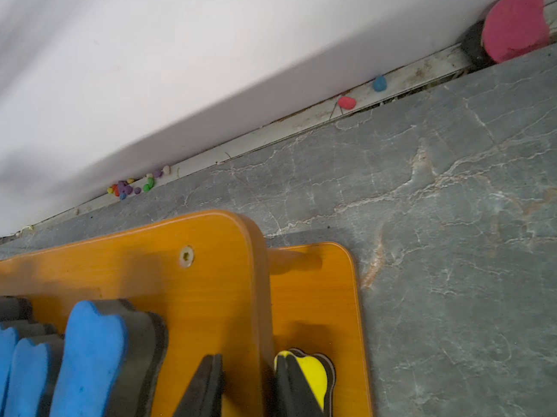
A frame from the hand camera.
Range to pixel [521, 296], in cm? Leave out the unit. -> 18.6
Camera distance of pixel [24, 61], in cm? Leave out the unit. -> 18.8
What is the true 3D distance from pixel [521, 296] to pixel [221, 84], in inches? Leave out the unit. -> 9.4
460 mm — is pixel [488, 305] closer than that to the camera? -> Yes.
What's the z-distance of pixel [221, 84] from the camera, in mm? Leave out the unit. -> 230
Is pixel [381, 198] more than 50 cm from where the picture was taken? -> No.
